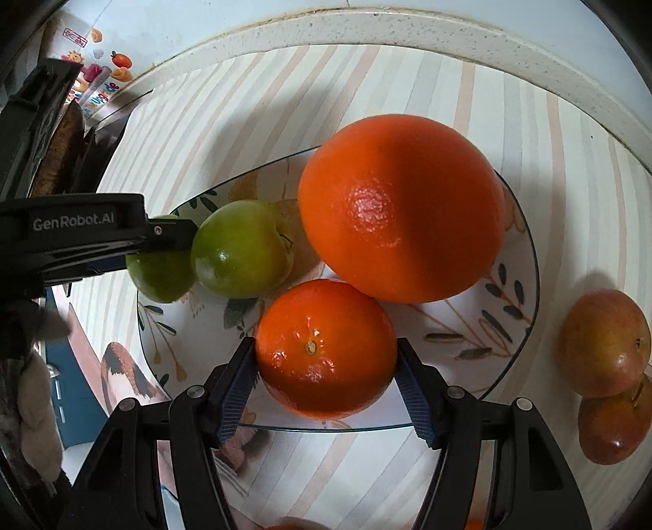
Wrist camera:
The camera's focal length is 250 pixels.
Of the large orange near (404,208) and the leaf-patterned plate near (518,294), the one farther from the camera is the leaf-patterned plate.
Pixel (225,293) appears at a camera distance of 12.8 cm.
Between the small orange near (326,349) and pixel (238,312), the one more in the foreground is the small orange near (326,349).
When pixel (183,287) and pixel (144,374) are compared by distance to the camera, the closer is pixel (183,287).
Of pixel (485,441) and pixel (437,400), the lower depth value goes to pixel (437,400).
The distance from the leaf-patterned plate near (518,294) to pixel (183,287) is 19.4 cm.
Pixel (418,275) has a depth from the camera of 8.1 cm.
